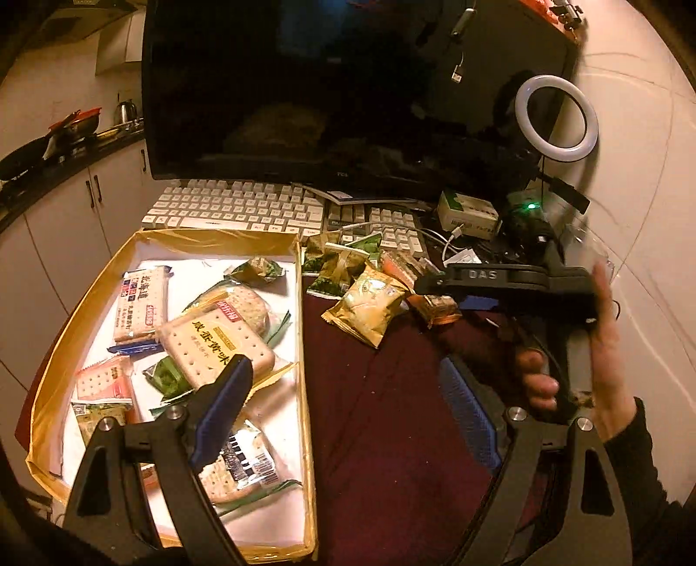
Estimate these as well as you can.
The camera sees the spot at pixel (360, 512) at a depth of 0.135 meters.
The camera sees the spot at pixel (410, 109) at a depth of 0.323 meters.
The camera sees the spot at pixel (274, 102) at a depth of 0.311 meters.
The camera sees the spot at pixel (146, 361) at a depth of 0.183 meters.
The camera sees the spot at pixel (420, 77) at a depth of 0.281 meters.
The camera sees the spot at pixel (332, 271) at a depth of 0.293 meters.
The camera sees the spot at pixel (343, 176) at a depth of 0.412 meters.
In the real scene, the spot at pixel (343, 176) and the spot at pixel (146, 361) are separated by 0.379 meters, point to point.
